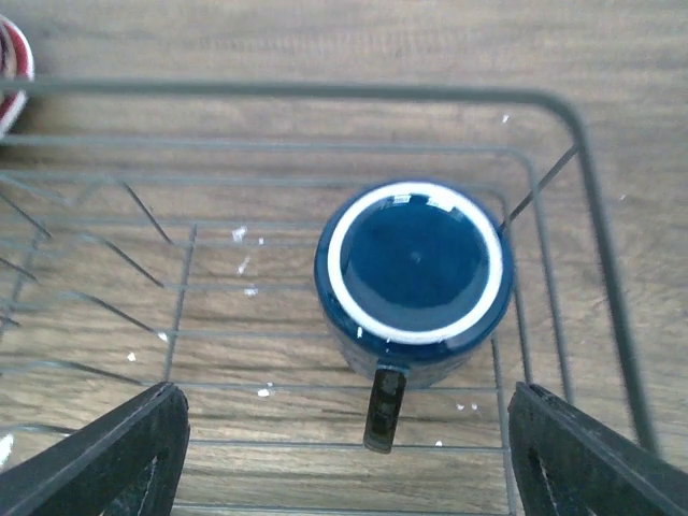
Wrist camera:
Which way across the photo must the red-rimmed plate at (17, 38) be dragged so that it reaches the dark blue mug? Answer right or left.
right
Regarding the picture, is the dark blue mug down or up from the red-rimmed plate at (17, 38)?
down
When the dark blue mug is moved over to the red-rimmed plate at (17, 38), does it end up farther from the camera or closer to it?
farther
